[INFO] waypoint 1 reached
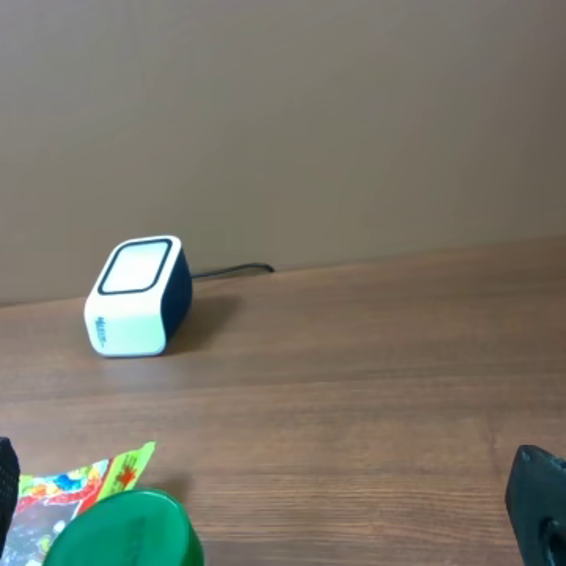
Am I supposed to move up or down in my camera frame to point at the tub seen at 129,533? down
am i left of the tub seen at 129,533 No.
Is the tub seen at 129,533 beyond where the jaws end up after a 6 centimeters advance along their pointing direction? Yes.
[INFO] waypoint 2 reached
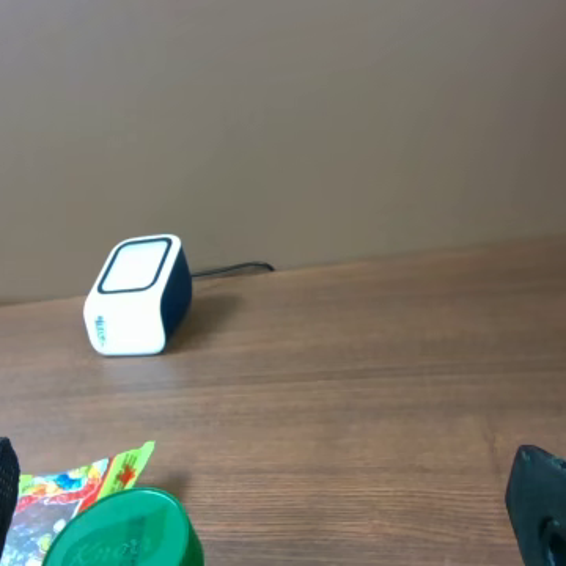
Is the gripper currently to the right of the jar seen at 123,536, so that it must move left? Yes.
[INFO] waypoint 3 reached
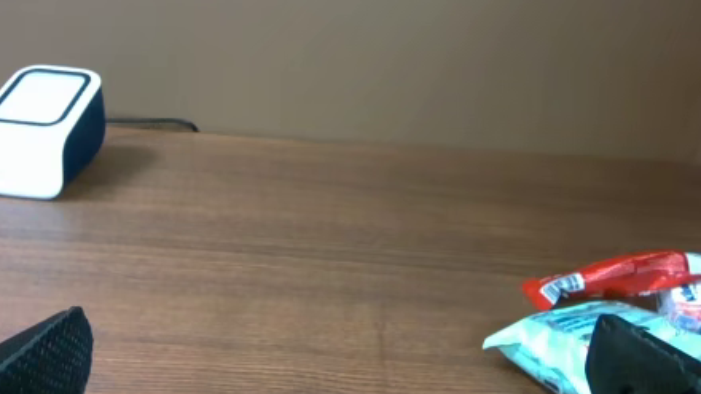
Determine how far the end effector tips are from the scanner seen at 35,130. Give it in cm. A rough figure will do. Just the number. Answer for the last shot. 44
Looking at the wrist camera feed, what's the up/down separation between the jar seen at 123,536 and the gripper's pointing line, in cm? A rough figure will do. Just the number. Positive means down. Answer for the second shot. +12
